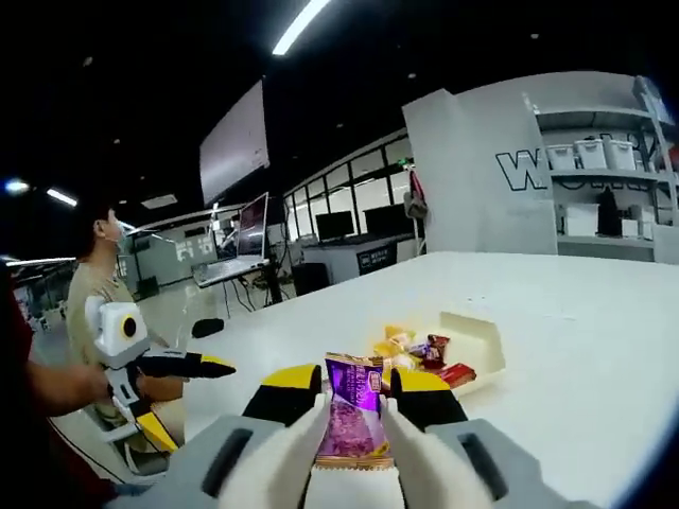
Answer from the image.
Query: How far does the container at (472, 345) sit from point (298, 231)? Answer in cm. Leave out the unit.
Result: 569.0
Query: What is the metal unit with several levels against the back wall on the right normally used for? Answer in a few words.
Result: Storing things
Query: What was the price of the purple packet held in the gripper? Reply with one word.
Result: Unknown
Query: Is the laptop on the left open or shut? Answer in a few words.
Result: It is open
